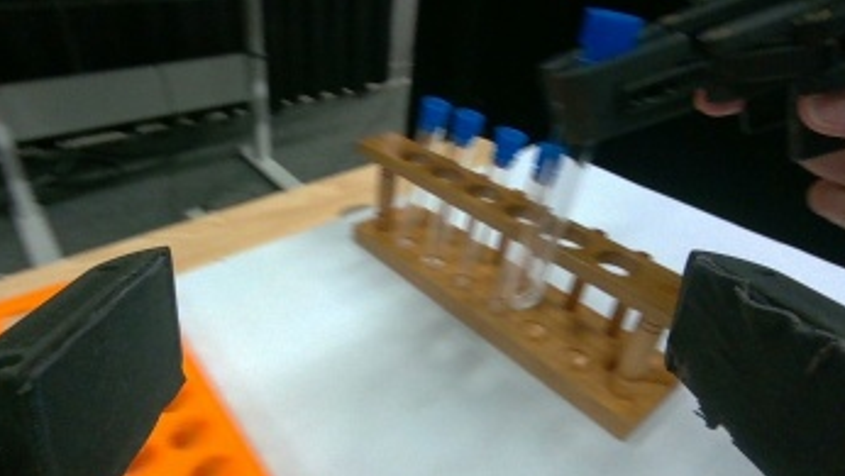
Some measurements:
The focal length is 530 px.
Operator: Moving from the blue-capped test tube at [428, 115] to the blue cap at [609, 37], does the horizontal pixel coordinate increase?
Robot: yes
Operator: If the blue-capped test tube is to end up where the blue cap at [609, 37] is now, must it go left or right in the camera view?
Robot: right
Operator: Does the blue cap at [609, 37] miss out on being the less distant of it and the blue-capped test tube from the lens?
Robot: no
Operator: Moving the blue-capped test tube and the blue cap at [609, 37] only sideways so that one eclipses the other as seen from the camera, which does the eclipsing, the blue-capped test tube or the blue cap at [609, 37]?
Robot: the blue cap
